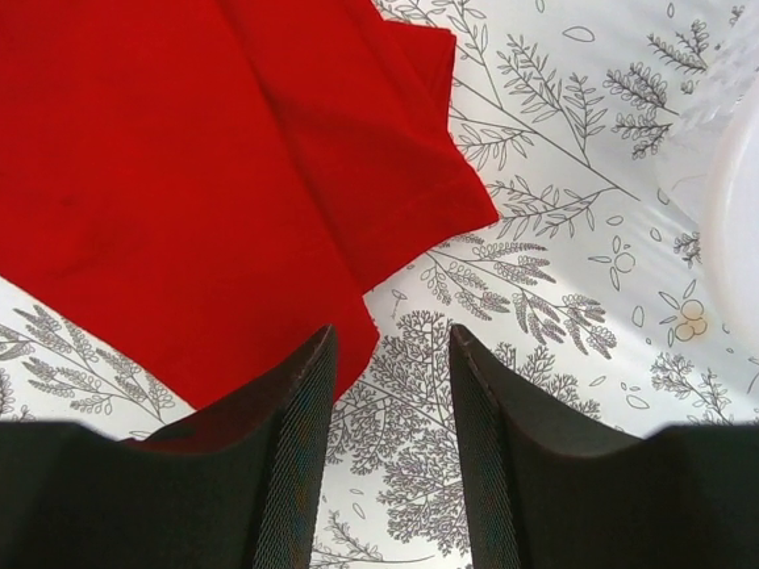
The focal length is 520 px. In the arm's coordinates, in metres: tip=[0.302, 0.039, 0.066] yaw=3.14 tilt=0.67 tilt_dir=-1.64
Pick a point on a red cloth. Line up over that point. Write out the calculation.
Red cloth: pixel (216, 154)
Going straight down, the gripper lands at: (386, 289)
Error right in the picture ≈ -0.059 m
Error up in the picture ≈ 0.052 m
Picture right, in the arm's axes = (cos(yaw), sin(yaw)) = (cos(3.14), sin(3.14)) = (-1.000, 0.002)
Picture up, in the arm's axes = (-sin(yaw), cos(yaw)) = (-0.002, -1.000)
Move = error right × picture right + error up × picture up = -0.059 × (-1.000, 0.002) + 0.052 × (-0.002, -1.000) = (0.059, -0.052) m
Goal = tip + move = (0.302, 0.039) + (0.059, -0.052) = (0.361, -0.013) m
Length of the move = √(0.059² + (-0.052)²) = 0.079 m
Lined up before moving (within 0.02 m)? 0.079 ≥ 0.02, so no
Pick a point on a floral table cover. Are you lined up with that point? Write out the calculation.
Floral table cover: pixel (587, 46)
Going straight down, the gripper lands at: (386, 289)
Error right in the picture ≈ 0.073 m
Error up in the picture ≈ 0.090 m
Picture right, in the arm's axes = (cos(yaw), sin(yaw)) = (cos(3.14), sin(3.14)) = (-1.000, 0.002)
Picture up, in the arm's axes = (-sin(yaw), cos(yaw)) = (-0.002, -1.000)
Move = error right × picture right + error up × picture up = 0.073 × (-1.000, 0.002) + 0.090 × (-0.002, -1.000) = (-0.073, -0.090) m
Goal = tip + move = (0.302, 0.039) + (-0.073, -0.090) = (0.229, -0.051) m
Length of the move = √((-0.073)² + (-0.090)²) = 0.116 m
Lined up (within 0.02 m)? 0.116 ≥ 0.02, so no
